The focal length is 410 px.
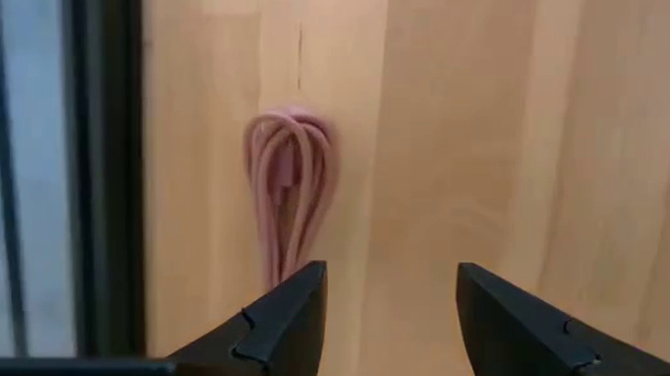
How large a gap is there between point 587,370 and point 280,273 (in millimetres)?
120

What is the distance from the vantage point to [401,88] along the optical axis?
0.470 feet

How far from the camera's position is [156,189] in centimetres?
17.5

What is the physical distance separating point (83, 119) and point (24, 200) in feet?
0.217

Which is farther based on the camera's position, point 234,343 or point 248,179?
point 248,179

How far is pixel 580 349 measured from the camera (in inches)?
2.34

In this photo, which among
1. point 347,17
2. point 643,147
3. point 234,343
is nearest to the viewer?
point 234,343

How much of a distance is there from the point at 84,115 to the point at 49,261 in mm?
82

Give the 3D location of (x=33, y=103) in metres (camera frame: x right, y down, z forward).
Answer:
(-0.136, -0.038, 0.193)

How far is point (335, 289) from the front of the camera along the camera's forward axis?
0.157 meters

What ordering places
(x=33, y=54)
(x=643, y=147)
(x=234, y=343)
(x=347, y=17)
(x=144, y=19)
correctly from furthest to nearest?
(x=33, y=54) > (x=144, y=19) > (x=347, y=17) > (x=643, y=147) > (x=234, y=343)

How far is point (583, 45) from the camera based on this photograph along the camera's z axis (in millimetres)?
126

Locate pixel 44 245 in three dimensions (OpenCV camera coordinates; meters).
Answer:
(-0.138, 0.028, 0.199)

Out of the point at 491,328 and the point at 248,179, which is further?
the point at 248,179

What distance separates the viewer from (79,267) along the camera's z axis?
6.81 inches

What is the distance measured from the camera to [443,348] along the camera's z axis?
147mm

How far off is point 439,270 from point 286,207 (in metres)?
0.061

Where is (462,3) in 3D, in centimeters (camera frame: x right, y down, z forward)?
(4.2, -6.0, 13.5)

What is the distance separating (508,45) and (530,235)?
0.063 meters

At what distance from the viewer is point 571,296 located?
0.435ft

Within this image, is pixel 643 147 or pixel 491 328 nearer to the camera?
pixel 491 328

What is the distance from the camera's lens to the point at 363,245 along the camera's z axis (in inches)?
5.99

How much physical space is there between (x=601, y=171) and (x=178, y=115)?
6.11 inches
